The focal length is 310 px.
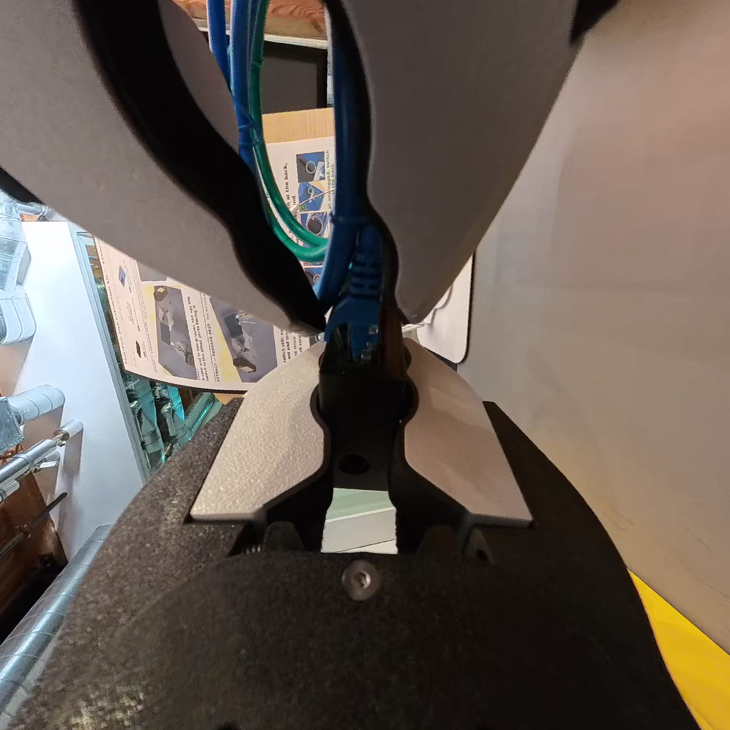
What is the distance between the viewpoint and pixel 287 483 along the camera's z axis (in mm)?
68

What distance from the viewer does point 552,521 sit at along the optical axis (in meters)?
0.062

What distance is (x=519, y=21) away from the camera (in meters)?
0.030

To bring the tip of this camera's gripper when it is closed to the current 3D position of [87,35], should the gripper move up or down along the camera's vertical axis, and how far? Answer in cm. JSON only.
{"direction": "up", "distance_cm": 2.5}

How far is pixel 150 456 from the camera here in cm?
347.1

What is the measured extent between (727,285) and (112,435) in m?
3.388

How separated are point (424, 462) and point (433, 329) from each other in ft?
1.418

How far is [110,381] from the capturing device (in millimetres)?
2453

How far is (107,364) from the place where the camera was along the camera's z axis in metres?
2.417

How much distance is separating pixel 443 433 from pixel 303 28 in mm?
3213

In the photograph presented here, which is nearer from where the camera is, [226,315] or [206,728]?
[206,728]

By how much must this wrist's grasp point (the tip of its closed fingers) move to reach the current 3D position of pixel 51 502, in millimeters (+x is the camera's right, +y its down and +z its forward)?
(-2506, 1112, 2308)

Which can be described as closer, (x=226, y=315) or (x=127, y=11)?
(x=127, y=11)

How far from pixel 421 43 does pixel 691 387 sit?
236mm

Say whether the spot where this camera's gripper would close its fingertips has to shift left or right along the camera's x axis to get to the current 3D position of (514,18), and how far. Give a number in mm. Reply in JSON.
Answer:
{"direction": "right", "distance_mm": 16}

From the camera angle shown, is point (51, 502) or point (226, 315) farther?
point (51, 502)

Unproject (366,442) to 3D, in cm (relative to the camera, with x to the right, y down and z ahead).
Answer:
(0.1, 2.5, 9.7)

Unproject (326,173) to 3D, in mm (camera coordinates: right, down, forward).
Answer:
(-41, -201, 323)

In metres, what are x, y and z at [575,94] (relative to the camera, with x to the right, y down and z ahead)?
(0.156, -0.201, 0.227)

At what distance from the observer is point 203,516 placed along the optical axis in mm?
62

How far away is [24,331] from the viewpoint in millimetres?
2151

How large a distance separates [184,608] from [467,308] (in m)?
0.391

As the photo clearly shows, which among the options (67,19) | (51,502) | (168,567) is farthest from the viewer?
(51,502)

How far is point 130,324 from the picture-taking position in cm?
46.6

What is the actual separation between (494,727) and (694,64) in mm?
286

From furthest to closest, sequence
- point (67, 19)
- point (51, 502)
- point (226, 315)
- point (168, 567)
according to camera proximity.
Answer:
point (51, 502)
point (226, 315)
point (168, 567)
point (67, 19)

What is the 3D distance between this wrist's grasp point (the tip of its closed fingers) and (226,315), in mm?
302
